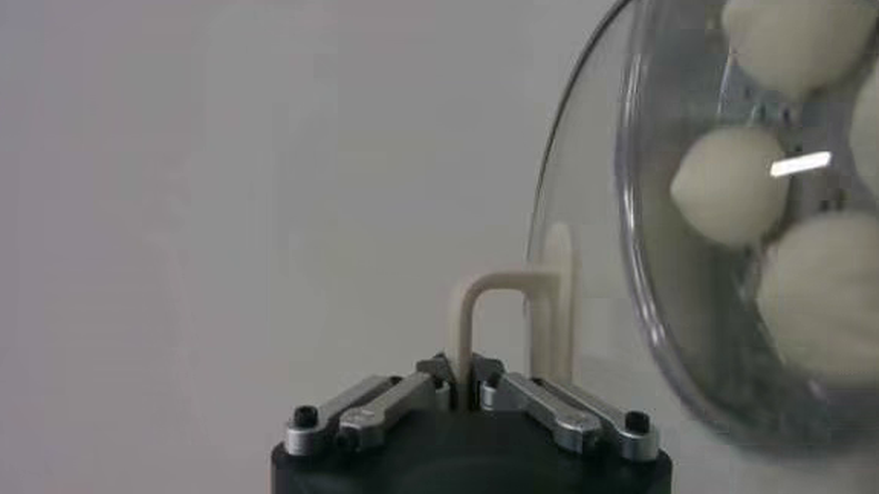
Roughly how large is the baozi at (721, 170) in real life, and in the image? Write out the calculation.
Real size ~ 6.4 cm
Edges: (694, 143), (772, 220)
Apparent size = sqrt((772 - 694)**2 + (220 - 143)**2) = 110 px
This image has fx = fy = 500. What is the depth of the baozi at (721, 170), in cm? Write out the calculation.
Distance = focal length * real size / apparent size = 500 * 6.4 / 110 = 29.1 cm
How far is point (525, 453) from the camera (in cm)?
14.1
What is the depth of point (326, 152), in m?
0.569
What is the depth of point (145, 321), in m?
0.553
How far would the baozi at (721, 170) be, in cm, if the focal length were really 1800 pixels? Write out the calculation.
Distance = focal length * real size / apparent size = 1800 * 6.4 / 110 = 104.7 cm
